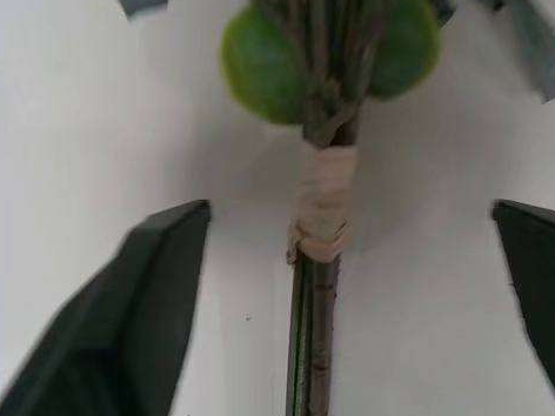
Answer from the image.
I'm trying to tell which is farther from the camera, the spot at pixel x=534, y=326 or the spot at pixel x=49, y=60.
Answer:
spot at pixel x=49, y=60
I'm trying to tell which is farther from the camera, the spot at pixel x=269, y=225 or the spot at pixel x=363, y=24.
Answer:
spot at pixel x=269, y=225
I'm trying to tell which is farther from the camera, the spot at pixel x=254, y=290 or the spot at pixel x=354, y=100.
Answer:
spot at pixel x=254, y=290
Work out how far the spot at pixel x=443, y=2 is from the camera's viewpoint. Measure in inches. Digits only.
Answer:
4.4
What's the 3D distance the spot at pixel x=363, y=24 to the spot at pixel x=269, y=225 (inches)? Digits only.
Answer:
2.1
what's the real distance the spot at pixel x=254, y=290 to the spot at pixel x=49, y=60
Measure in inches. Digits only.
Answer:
3.1
